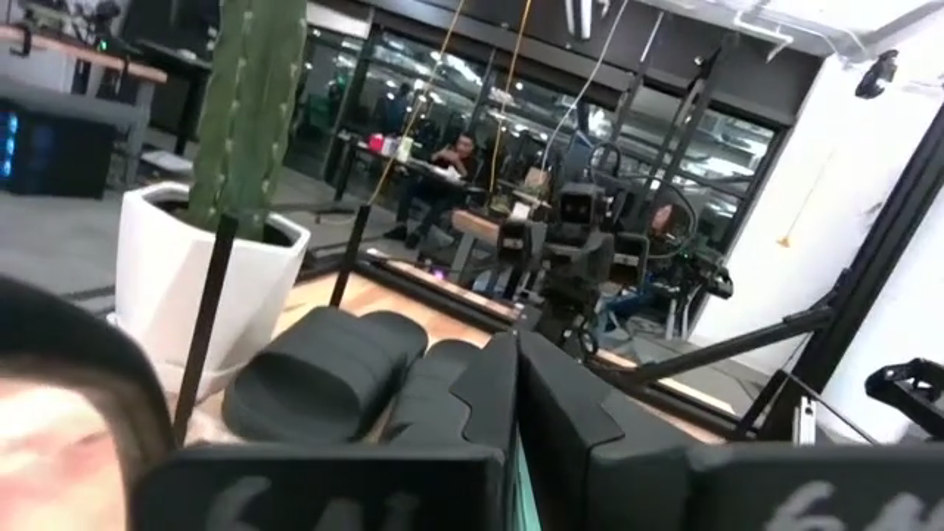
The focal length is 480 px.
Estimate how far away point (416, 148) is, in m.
5.423
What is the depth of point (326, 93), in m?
5.582
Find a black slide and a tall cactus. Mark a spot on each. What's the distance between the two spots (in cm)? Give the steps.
Black slide: pixel (310, 393), depth: about 32.6 cm
Tall cactus: pixel (263, 27), depth: about 35.5 cm
Gap in the image plane: about 27.0 cm
Depth gap = 35.5 - 32.6 = 2.9 cm
Distance = sqrt(gap in the image plane^2 + depth gap^2) = sqrt(27.0^2 + 2.9^2) = 27.2 cm
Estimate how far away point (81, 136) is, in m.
2.989
